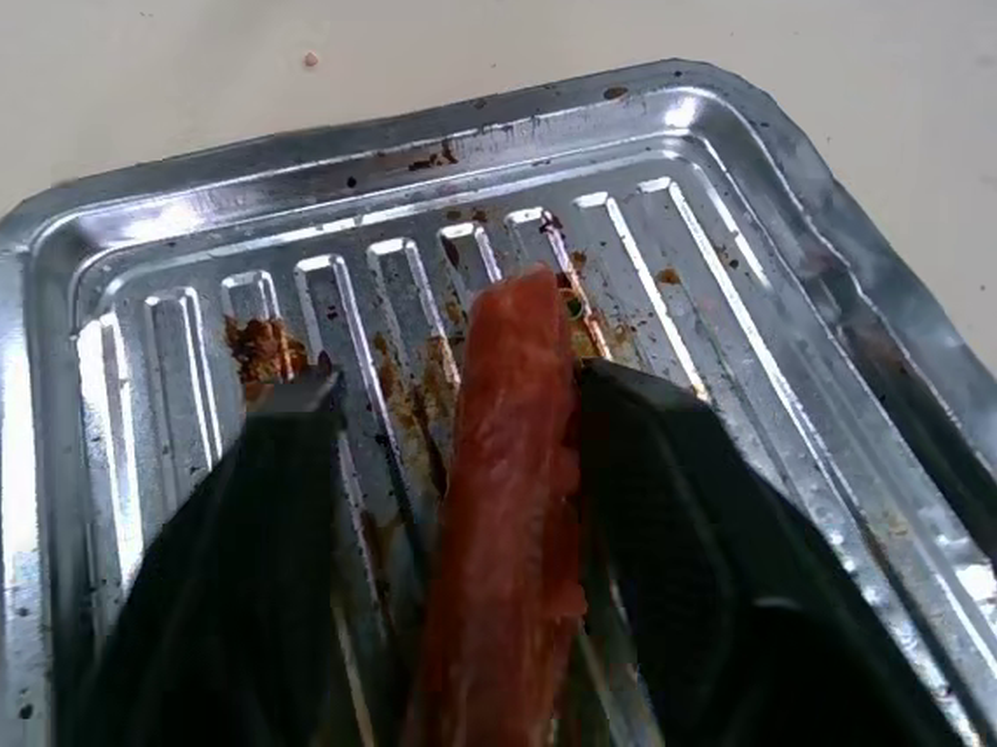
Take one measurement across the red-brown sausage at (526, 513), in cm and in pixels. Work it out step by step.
Real span ≈ 1.8 cm
Opposite edges: (446, 501), (579, 522)
Span in the image = √((579 − 446)² + (522 − 501)²) = 135 px
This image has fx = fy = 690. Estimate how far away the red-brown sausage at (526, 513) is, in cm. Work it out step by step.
Depth = focal length × real span / span in the image = 690 × 1.8 / 135 = 9.2 cm
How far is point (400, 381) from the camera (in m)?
0.117
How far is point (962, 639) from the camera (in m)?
0.098
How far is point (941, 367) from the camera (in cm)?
10.7
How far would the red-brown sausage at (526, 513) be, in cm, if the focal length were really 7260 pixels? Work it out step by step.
Depth = focal length × real span / span in the image = 7260 × 1.8 / 135 = 96.8 cm
